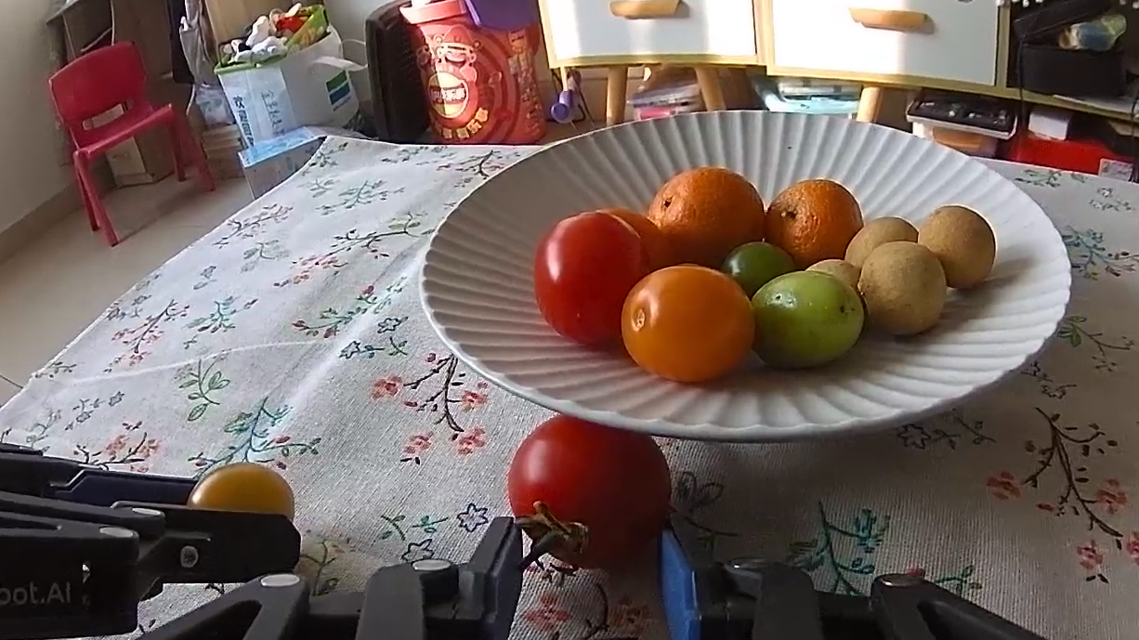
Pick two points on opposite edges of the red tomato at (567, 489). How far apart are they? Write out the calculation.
Actual size ≈ 3.8 cm
Edge pixels: (508, 475), (667, 513)
Size in pixels = sqrt((667 - 508)^2 + (513 - 475)^2) = 163 px
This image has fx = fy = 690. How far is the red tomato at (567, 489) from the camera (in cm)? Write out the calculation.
Distance = focal length * actual size / size in pixels = 690 * 3.8 / 163 = 16.1 cm
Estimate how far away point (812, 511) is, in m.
0.166
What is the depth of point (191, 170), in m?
1.746
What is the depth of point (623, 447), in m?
0.156
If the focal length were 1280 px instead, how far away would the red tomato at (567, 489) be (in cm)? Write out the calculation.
Distance = focal length * actual size / size in pixels = 1280 * 3.8 / 163 = 29.8 cm
